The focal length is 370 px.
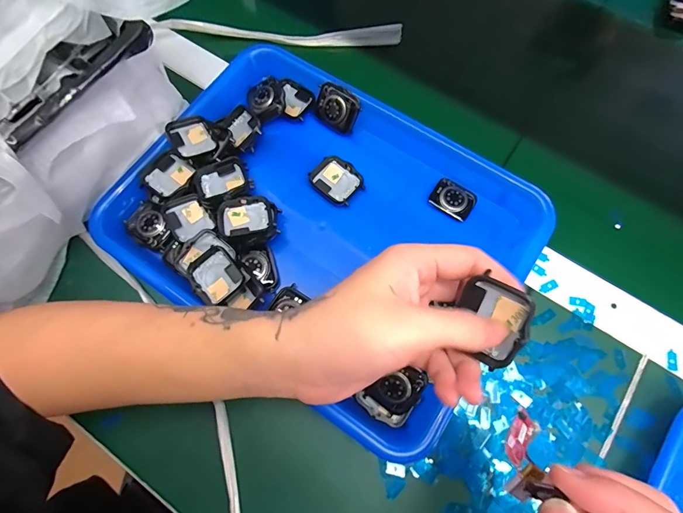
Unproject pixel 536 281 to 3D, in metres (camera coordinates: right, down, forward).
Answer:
(0.169, 0.022, 0.318)

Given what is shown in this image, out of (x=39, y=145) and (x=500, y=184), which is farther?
(x=500, y=184)

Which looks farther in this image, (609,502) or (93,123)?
(93,123)

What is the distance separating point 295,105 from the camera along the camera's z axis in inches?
14.58

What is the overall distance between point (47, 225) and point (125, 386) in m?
0.155

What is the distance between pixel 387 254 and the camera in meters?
0.207

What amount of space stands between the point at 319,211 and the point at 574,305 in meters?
0.234

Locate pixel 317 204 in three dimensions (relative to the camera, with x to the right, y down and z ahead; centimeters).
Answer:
(-2.2, -4.8, 33.7)

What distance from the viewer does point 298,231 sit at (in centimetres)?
33.6

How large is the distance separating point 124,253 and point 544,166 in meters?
1.047

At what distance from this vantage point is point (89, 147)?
29.7cm

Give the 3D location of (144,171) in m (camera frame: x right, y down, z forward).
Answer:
(-0.173, -0.074, 0.321)

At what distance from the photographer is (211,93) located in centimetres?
35.1

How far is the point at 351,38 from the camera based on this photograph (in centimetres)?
39.7

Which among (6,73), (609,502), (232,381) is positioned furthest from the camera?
(6,73)

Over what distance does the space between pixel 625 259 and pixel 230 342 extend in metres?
1.122

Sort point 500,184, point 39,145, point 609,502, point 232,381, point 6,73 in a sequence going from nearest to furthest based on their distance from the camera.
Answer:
point 609,502, point 232,381, point 6,73, point 39,145, point 500,184

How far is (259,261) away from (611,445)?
1.019ft

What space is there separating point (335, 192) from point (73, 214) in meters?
0.222

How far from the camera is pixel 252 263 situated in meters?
0.313

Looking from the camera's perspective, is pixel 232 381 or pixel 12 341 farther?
pixel 12 341

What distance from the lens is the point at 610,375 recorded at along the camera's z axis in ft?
0.969

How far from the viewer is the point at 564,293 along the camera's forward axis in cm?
31.4
